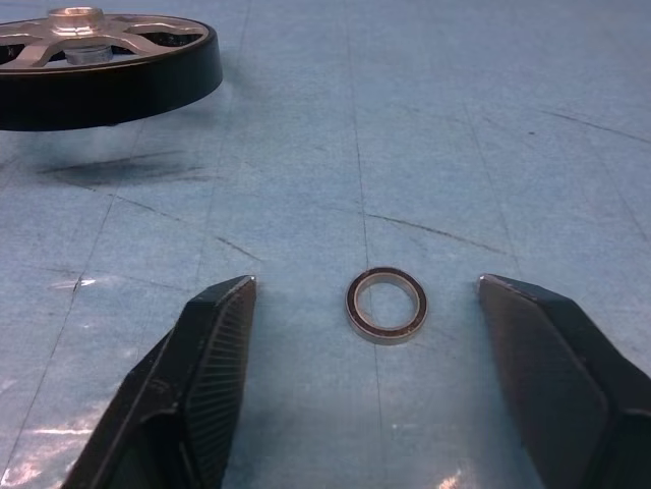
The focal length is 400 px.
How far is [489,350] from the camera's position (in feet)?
0.330

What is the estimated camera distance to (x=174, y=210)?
12.7 cm

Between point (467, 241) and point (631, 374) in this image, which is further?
point (467, 241)

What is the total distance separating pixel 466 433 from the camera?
0.291 feet

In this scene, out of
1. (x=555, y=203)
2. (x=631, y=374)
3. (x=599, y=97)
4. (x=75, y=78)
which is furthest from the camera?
(x=599, y=97)

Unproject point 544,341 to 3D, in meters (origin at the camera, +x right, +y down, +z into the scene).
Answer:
(0.041, 0.018, 0.073)

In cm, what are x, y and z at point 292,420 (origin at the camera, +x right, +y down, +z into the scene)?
(-0.6, 3.9, 8.8)

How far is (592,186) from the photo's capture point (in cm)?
14.3

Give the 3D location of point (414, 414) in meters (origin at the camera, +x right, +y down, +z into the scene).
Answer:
(0.021, 0.039, 0.092)

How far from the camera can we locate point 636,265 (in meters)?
0.121

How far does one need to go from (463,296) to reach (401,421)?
0.039 m

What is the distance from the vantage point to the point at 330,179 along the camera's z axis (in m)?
0.138

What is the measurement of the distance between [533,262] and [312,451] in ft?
0.272

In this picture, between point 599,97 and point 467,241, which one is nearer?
point 467,241

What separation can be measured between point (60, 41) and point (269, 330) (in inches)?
4.39

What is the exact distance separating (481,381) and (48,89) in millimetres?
134

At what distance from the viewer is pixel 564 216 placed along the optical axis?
0.132 meters

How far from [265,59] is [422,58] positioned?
0.076 metres

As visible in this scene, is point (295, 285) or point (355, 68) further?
point (355, 68)

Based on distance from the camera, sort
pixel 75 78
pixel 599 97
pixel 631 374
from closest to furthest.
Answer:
1. pixel 631 374
2. pixel 75 78
3. pixel 599 97

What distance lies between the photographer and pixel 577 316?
0.073 metres

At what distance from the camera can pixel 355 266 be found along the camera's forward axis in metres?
0.116

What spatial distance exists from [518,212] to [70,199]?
147 millimetres
